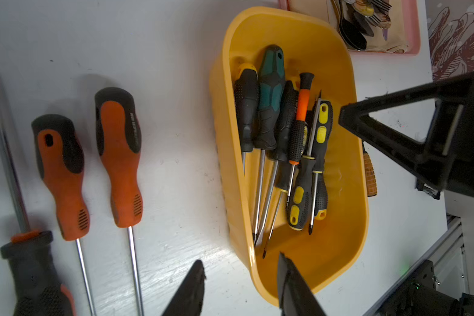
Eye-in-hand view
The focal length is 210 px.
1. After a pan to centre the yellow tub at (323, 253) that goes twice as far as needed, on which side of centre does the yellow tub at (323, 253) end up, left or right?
left
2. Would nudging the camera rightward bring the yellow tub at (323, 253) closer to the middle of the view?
yes
